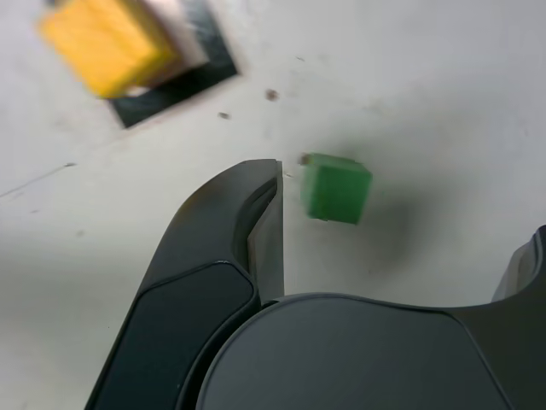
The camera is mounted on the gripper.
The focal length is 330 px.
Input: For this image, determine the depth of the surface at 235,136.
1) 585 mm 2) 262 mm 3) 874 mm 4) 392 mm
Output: 2
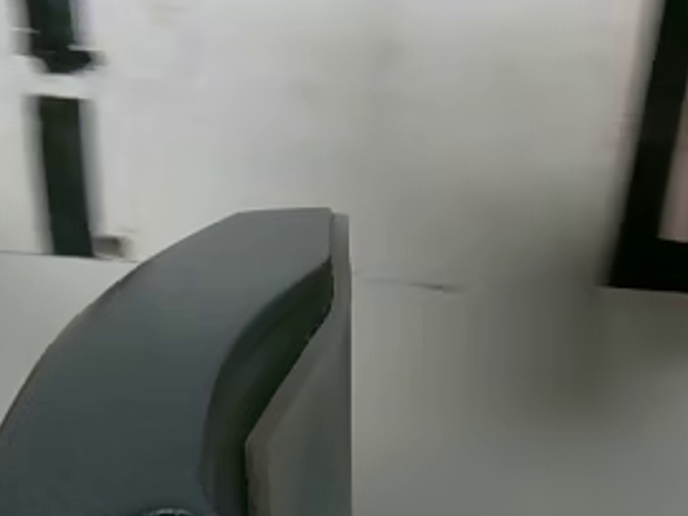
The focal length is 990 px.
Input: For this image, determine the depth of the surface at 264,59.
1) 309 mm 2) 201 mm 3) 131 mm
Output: 1
